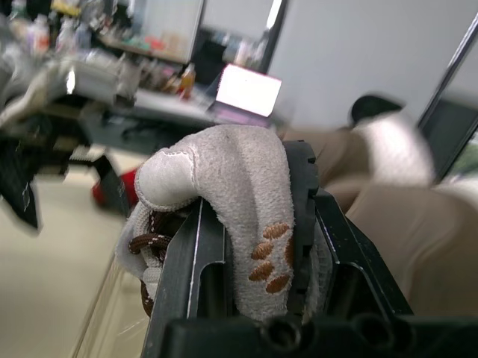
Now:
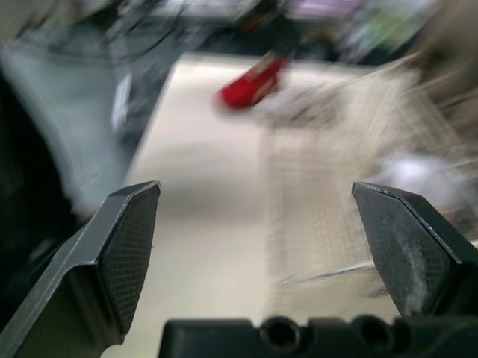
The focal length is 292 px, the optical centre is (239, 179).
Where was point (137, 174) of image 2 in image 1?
out of view
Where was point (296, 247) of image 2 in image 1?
out of view
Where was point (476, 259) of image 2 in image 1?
on the gripper
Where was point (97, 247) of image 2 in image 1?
on the gripper
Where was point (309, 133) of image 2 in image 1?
hidden
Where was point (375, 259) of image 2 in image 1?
on the gripper
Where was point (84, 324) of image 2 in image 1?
on the gripper
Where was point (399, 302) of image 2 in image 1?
on the gripper
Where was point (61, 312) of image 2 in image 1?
on the gripper
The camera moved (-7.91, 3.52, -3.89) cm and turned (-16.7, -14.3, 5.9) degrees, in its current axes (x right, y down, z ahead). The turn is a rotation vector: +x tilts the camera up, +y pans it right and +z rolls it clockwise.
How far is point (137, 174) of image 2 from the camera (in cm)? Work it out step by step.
In image 1: out of view, so can't triangulate
Depth ≈ 45.0 cm
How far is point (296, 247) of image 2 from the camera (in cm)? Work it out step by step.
In image 1: out of view, so can't triangulate
Depth ≈ 36.5 cm
